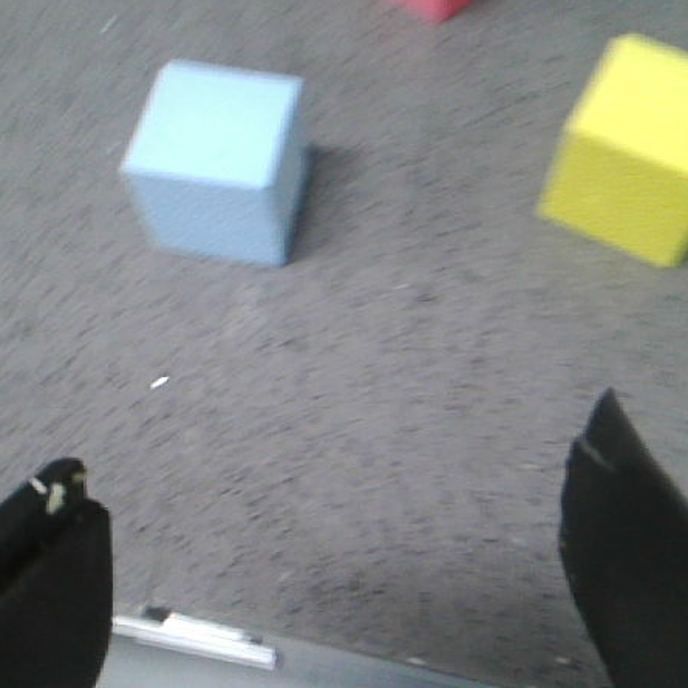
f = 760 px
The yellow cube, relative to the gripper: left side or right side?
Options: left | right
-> right
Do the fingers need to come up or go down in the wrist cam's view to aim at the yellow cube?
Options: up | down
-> up
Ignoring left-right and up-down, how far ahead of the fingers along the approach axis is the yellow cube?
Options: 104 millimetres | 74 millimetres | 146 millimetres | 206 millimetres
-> 206 millimetres
